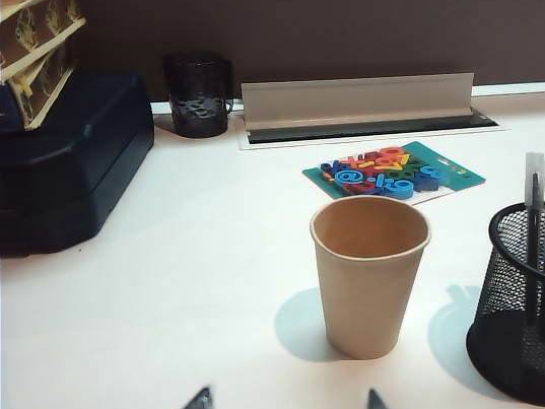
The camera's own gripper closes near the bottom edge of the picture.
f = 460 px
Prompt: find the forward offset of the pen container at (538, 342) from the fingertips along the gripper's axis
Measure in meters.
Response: Approx. 0.138 m.

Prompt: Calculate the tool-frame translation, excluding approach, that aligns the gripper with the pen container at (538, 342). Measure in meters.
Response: Right: 0.127 m; down: 0.112 m.

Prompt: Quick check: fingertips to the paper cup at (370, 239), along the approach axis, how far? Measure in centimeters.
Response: Approx. 21.6 cm.

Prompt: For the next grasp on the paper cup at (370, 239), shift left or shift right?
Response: Right.

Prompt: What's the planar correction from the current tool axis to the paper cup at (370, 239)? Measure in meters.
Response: Right: 0.034 m; down: 0.089 m.

